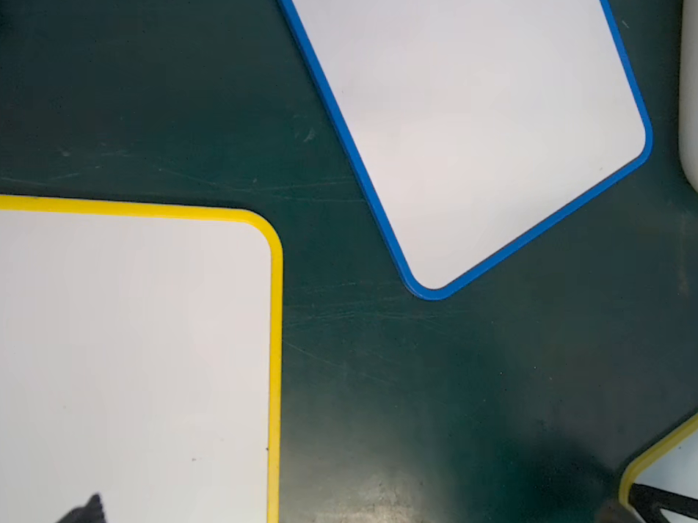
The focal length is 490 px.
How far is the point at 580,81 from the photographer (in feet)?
0.99

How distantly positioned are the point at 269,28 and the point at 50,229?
0.424 feet

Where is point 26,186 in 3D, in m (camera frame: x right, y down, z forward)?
(-0.132, -0.029, 0.199)

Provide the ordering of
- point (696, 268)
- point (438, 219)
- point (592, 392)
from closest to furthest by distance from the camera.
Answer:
point (438, 219), point (592, 392), point (696, 268)

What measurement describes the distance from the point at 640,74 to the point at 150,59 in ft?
0.99

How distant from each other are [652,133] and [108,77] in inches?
12.95

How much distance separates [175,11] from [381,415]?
0.21 m

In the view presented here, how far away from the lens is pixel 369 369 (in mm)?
256

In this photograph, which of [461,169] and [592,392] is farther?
[592,392]

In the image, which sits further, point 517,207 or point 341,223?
point 517,207

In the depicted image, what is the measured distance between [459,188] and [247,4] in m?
0.14

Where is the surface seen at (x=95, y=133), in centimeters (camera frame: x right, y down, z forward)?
(-10.9, -5.1, 20.7)

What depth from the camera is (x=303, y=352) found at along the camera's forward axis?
243 millimetres

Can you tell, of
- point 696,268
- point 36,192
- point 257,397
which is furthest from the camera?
point 696,268

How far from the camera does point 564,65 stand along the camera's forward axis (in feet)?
0.97

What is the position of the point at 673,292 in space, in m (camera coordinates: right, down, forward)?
(0.218, 0.019, 0.336)

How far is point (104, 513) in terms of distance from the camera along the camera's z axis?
0.21 meters

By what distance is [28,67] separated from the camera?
19.7cm

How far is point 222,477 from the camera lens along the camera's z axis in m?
0.23

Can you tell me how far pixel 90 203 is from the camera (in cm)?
20.6

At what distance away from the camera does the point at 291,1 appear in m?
0.23

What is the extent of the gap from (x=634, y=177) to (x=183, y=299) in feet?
0.94

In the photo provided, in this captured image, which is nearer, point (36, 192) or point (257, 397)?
point (36, 192)
